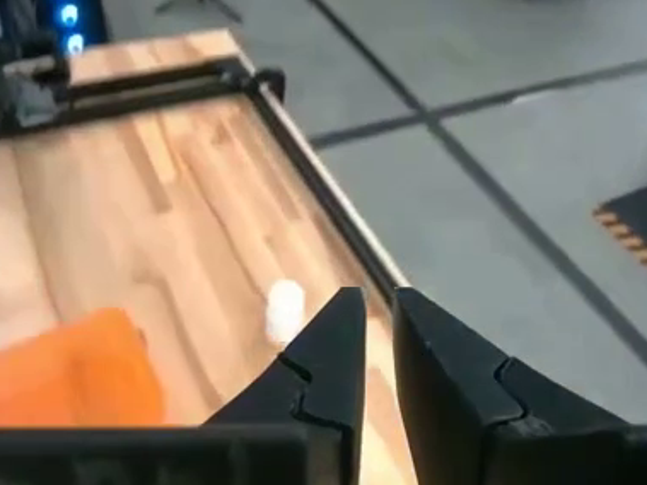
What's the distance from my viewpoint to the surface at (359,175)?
The camera is 7 feet from the surface at (359,175).

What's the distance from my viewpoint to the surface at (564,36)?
The camera is 10 feet from the surface at (564,36).

